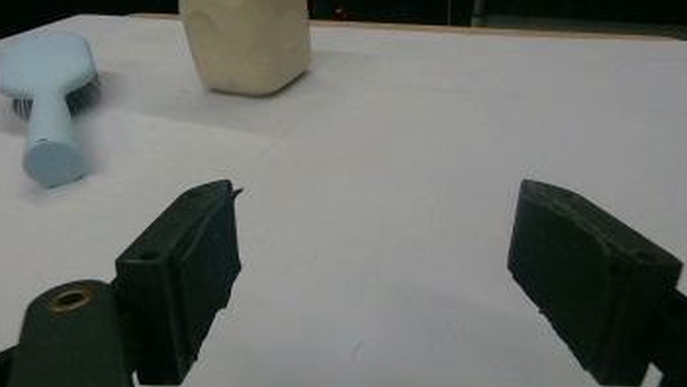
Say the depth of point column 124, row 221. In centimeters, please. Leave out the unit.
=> 22.0
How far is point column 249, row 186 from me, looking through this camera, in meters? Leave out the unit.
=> 0.238
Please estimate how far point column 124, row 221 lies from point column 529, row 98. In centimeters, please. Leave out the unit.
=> 27.7
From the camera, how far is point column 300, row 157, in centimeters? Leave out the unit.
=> 26.1
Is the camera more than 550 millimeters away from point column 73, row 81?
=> No.
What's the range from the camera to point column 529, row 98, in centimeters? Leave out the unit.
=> 30.8
